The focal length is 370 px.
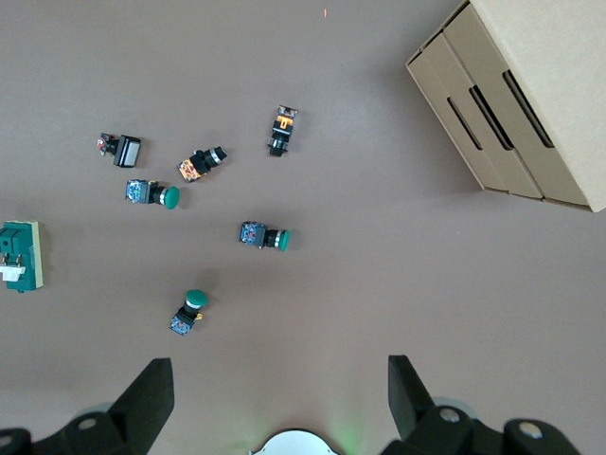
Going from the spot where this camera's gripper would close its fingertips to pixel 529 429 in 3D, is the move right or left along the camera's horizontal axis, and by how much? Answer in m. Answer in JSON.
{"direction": "right", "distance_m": 0.069}

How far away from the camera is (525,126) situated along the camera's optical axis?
14.86 inches

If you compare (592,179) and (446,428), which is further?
(592,179)

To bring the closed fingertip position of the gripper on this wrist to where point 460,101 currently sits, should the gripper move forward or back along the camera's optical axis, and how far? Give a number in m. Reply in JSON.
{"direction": "forward", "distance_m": 0.312}

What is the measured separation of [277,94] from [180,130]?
0.171 m

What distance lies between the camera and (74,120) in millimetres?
603

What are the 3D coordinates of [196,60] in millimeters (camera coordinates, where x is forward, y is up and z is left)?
(578, 268, 173)

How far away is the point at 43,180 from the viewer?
0.624 m

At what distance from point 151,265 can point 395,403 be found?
59.6 cm

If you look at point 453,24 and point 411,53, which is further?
point 411,53

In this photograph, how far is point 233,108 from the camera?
59.1cm

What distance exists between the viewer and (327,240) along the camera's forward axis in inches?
24.83

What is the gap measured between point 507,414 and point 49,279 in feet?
2.905

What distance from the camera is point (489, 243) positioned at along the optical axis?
0.622 metres

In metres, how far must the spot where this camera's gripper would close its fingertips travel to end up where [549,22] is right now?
0.375

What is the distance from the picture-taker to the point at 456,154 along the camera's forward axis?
1.953 ft

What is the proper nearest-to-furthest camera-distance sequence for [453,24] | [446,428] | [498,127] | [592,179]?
[446,428] < [592,179] < [453,24] < [498,127]

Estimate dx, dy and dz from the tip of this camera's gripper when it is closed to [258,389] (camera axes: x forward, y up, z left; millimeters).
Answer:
(528, -244, 79)

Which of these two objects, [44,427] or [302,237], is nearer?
[302,237]

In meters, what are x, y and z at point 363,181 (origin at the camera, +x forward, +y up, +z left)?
(0.609, 0.079, -0.096)

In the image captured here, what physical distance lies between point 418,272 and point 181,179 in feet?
1.429

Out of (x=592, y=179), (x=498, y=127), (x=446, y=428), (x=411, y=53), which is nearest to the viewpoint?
(x=446, y=428)

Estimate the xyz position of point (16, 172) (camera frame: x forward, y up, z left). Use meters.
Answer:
(0.622, 0.098, 0.495)

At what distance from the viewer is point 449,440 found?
0.094 meters

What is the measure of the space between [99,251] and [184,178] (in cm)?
20.6

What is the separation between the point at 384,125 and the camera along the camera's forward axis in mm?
589

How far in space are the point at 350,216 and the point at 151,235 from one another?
1.142ft
